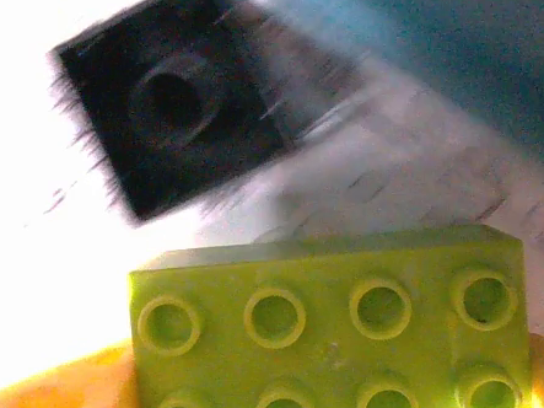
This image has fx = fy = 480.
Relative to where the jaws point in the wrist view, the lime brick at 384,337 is 19 mm up.
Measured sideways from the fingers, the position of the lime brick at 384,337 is 8 mm right.
